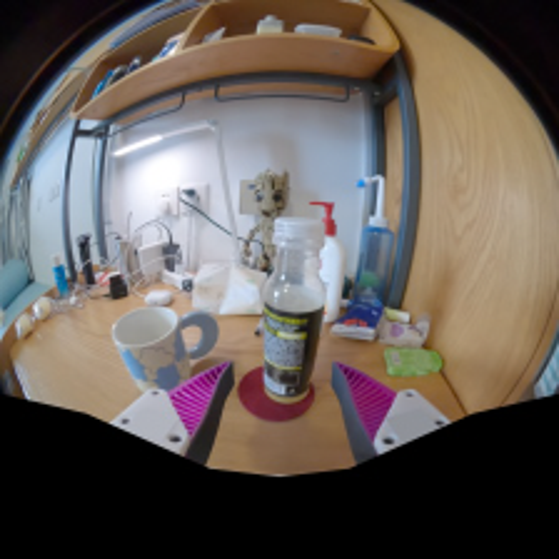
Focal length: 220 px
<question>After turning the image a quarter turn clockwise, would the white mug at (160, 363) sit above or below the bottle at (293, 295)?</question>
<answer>above</answer>
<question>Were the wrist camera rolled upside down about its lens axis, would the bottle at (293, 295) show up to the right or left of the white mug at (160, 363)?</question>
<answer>left</answer>
